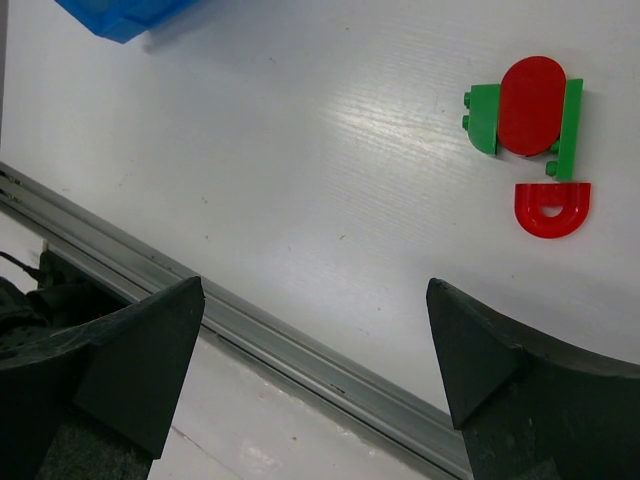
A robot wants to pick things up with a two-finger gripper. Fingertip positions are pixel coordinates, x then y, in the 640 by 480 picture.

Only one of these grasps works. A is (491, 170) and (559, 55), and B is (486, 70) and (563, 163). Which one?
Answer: A

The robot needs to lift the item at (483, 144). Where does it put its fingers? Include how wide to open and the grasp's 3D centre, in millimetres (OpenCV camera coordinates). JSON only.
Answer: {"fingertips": [[453, 126], [590, 119]], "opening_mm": 90, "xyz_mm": [136, -82, 281]}

